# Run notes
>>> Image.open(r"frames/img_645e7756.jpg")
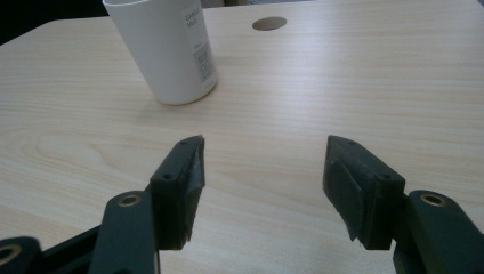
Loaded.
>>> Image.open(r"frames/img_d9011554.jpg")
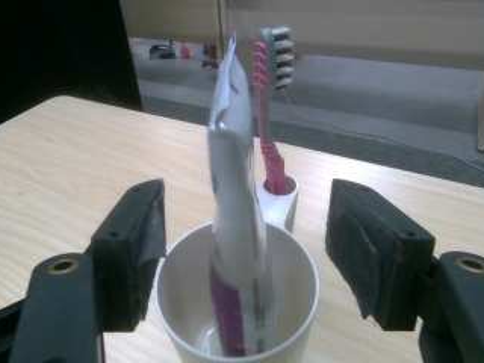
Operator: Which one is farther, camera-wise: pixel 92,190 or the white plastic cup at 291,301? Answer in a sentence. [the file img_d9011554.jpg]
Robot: Pixel 92,190 is deeper.
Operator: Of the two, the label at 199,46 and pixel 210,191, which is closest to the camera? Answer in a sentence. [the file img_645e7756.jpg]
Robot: It looks like pixel 210,191 is nearer.
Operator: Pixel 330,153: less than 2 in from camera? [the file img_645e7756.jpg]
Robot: no
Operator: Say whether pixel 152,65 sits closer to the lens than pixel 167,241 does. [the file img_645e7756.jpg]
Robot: no
